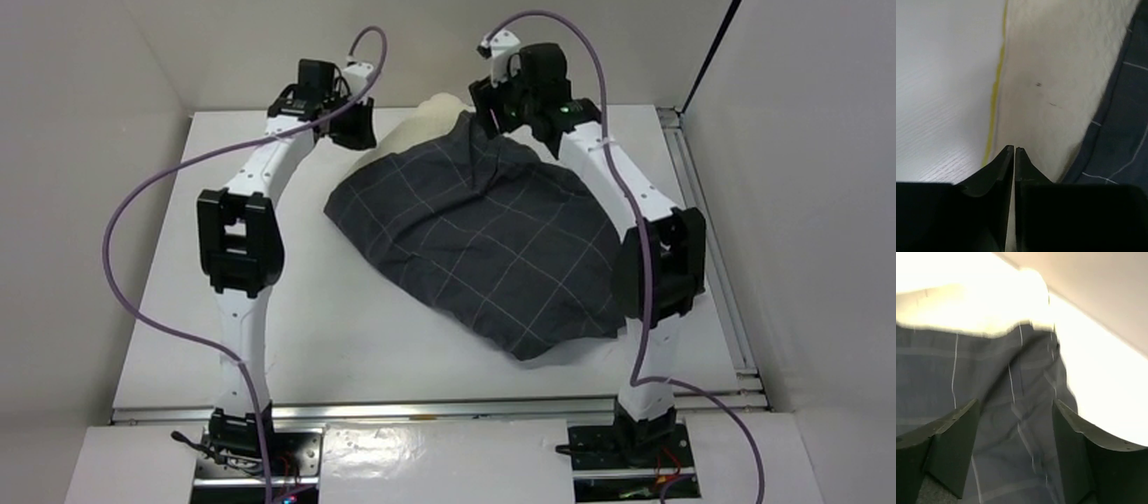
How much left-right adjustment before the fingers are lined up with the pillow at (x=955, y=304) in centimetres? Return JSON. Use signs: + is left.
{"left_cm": 12.3}
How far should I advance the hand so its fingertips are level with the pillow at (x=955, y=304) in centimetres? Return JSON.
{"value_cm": 27.0}
